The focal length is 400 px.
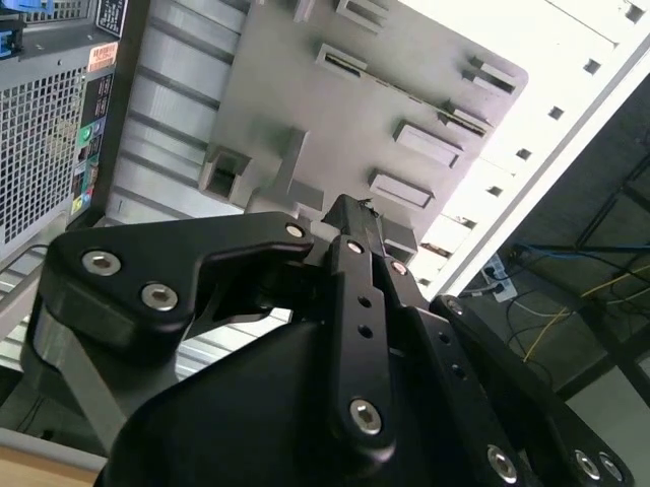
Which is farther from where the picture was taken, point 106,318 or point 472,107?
point 472,107

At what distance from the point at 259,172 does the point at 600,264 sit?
1365 mm

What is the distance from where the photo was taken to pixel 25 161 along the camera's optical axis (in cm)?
24.8

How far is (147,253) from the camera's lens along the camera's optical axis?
0.08 m

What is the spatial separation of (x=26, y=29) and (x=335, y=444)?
264 mm

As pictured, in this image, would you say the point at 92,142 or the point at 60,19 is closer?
the point at 60,19

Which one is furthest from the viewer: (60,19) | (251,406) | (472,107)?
(472,107)

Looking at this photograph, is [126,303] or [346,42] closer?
[126,303]

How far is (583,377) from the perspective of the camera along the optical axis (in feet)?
5.34

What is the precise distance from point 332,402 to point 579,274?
1540 millimetres

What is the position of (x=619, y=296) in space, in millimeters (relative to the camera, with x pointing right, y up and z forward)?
(1024, -192, 1377)

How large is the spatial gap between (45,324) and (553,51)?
36.5 cm

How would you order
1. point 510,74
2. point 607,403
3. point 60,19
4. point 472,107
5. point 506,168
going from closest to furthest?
point 60,19
point 510,74
point 472,107
point 506,168
point 607,403

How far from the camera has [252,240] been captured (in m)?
0.10

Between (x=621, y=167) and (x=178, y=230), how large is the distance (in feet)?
4.63

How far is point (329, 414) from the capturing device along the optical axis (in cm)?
6.2

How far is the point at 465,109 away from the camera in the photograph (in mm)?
324

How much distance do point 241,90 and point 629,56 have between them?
30.3 centimetres

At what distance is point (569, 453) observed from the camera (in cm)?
8.0

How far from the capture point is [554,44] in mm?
305

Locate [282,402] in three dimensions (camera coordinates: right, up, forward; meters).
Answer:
(-0.007, -0.028, 0.069)

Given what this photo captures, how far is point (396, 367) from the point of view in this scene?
0.298 feet

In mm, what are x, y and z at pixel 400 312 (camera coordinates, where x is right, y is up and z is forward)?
(20, -19, 106)
